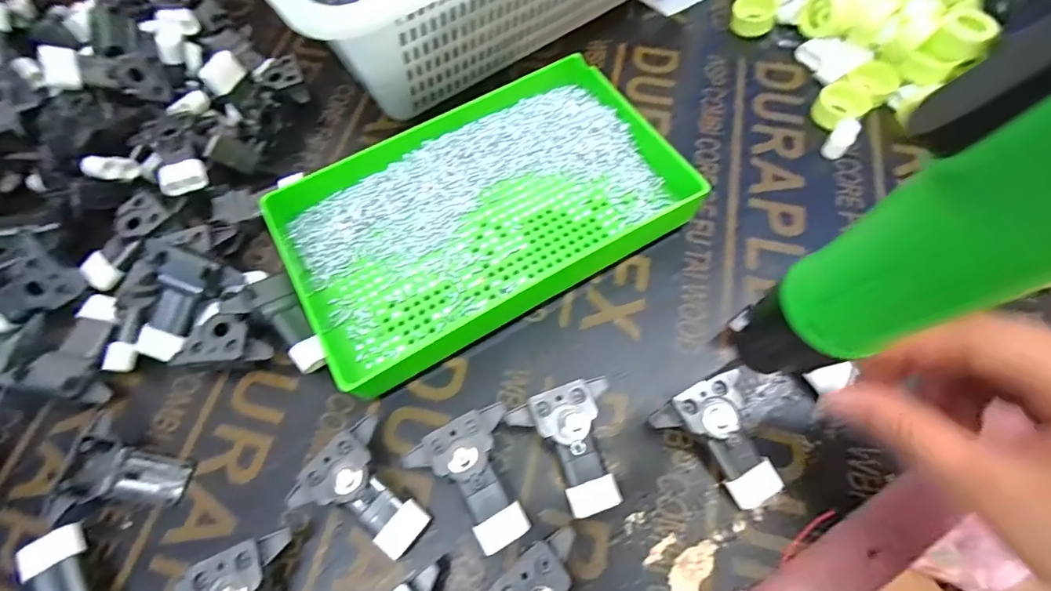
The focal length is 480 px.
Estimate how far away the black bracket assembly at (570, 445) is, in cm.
26.0
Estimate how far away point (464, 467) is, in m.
0.241
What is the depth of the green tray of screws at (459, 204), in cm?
31.8
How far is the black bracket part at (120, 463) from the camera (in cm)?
26.5
